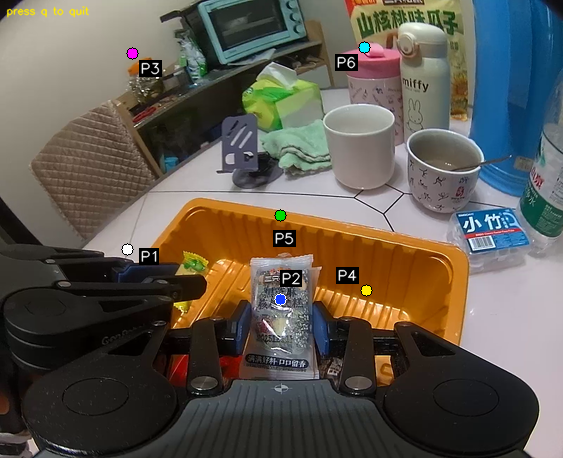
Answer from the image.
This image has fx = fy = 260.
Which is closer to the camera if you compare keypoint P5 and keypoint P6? Keypoint P5
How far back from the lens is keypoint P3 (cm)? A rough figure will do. 80 centimetres
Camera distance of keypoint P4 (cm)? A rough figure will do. 22 centimetres
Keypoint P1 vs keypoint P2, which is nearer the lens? Keypoint P2
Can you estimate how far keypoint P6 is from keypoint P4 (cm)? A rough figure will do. 34 centimetres
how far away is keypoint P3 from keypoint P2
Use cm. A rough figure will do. 128 centimetres
